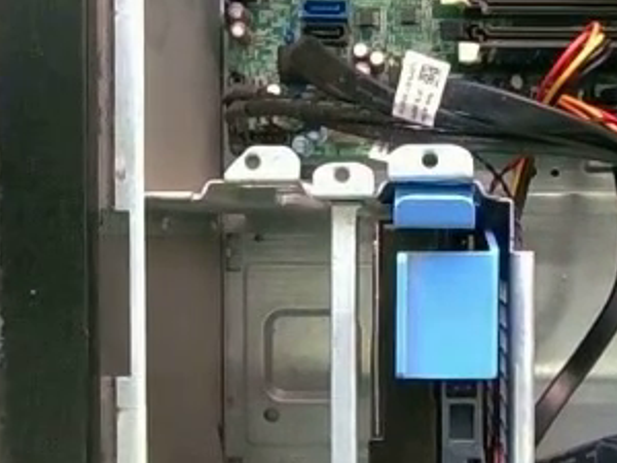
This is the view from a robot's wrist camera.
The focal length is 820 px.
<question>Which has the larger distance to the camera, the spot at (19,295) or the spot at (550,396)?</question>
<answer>the spot at (550,396)</answer>
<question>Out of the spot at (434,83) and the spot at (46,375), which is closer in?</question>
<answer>the spot at (46,375)</answer>
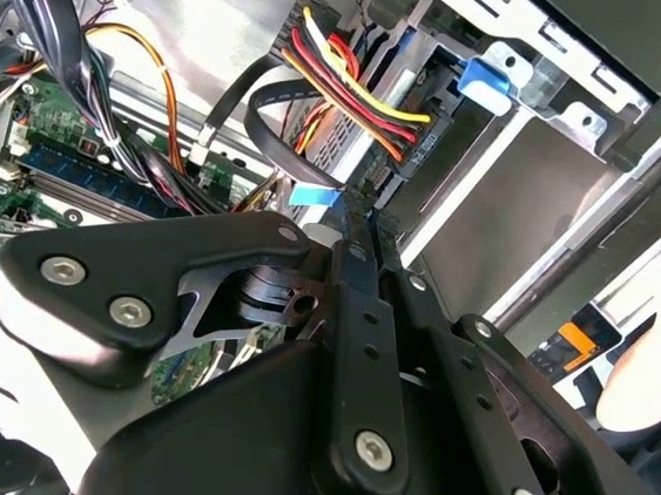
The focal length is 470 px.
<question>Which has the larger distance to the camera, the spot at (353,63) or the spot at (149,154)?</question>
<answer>the spot at (149,154)</answer>
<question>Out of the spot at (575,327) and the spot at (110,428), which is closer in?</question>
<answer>the spot at (110,428)</answer>
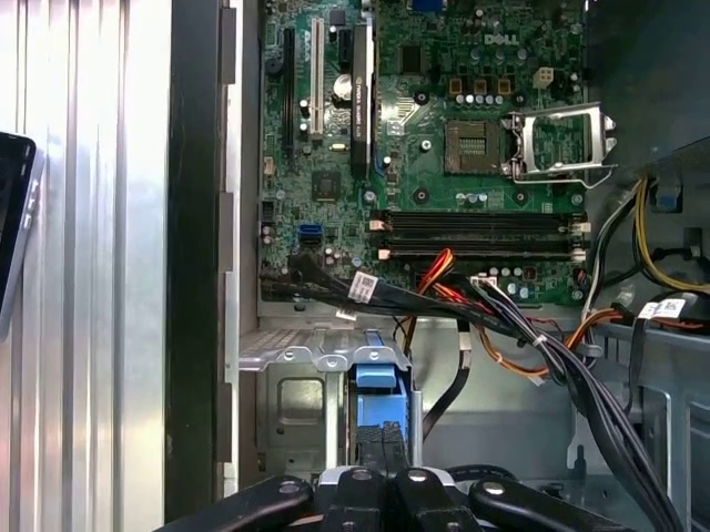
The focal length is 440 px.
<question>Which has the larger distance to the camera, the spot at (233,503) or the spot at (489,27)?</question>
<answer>the spot at (489,27)</answer>
